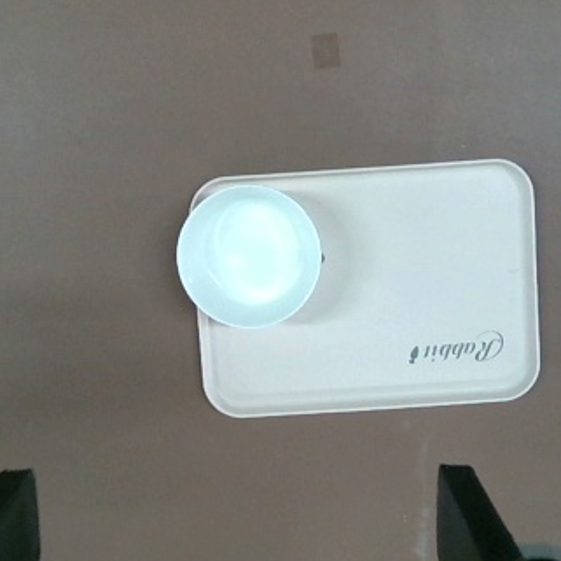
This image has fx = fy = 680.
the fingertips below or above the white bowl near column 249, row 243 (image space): Below.
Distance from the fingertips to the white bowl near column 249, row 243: 43.1 cm.
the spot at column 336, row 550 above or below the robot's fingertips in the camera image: Below.
